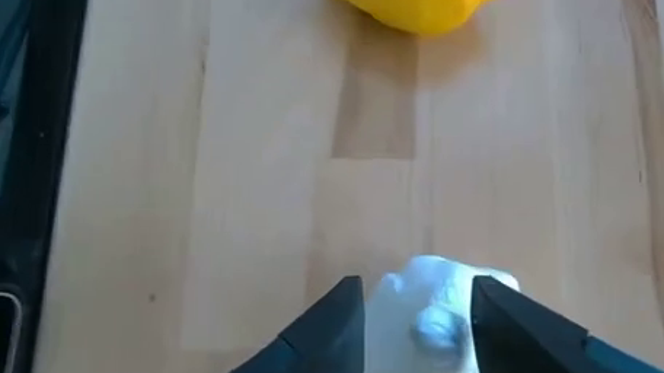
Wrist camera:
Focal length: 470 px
Q1. Please estimate how far the surface at (85, 252) lies from the surface at (491, 93).
A: 4 inches
B: 11 inches
C: 6 inches
A1. C

Q2. Give me the range from the camera to the surface at (85, 252).
A: 3 inches
B: 7 inches
A2. B

Q3. Estimate depth: the surface at (342, 216).
A: 7 inches
B: 2 inches
C: 13 inches
D: 3 inches
A3. A

Q4. What is the depth value of the surface at (491, 93)?
A: 7 inches
B: 11 inches
A4. A

Q5. what depth is the surface at (584, 188) at
A: 12 inches
B: 22 inches
C: 6 inches
A5. C

Q6. please estimate depth for the surface at (163, 198)
A: 4 inches
B: 7 inches
C: 3 inches
D: 11 inches
A6. B

Q7. Range to the surface at (450, 236)?
A: 4 inches
B: 6 inches
C: 2 inches
A7. B

